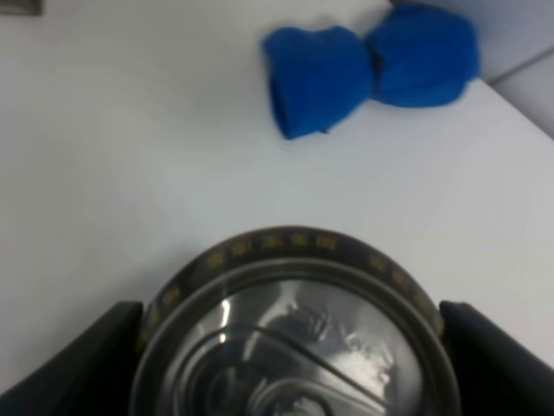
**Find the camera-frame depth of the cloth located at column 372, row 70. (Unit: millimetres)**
Depth: 365 mm.

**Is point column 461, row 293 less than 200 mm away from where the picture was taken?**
no

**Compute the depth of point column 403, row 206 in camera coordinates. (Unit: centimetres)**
Roughly 41.7 cm from the viewpoint.

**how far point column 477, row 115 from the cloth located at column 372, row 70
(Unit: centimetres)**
approx 11.8 cm

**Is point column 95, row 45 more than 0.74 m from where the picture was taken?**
no

